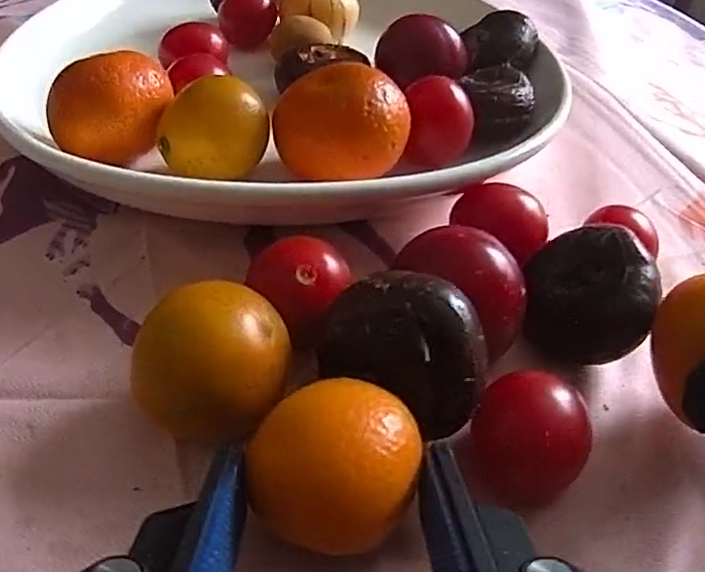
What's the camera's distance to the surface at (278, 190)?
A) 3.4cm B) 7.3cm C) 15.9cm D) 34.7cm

C)

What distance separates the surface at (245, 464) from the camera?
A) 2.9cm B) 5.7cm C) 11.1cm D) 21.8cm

C)

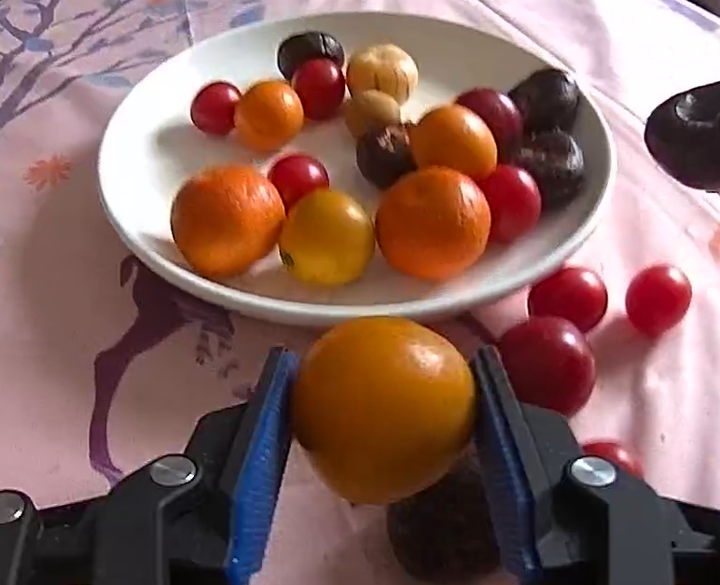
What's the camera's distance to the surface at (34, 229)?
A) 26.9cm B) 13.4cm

A)

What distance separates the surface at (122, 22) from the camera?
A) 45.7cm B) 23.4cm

A)

